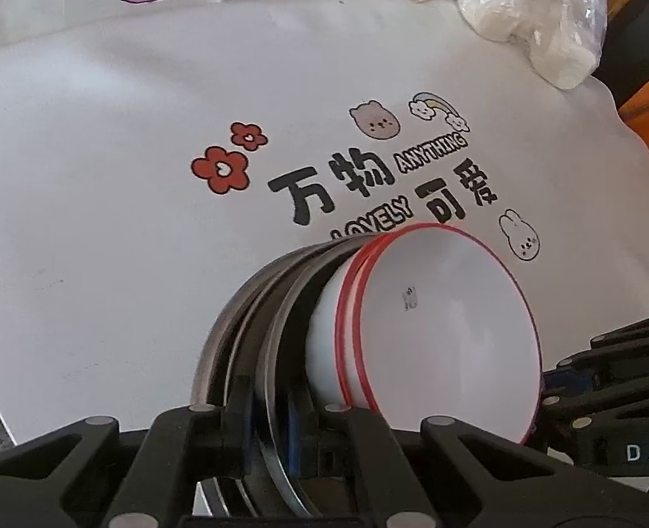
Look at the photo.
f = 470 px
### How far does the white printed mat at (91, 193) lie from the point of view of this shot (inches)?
8.0

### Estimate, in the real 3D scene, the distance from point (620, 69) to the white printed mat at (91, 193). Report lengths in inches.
36.3

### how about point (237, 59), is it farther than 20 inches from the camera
no

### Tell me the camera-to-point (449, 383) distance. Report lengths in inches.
6.5

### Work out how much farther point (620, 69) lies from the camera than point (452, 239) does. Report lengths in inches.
21.8

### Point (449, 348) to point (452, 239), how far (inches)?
1.6

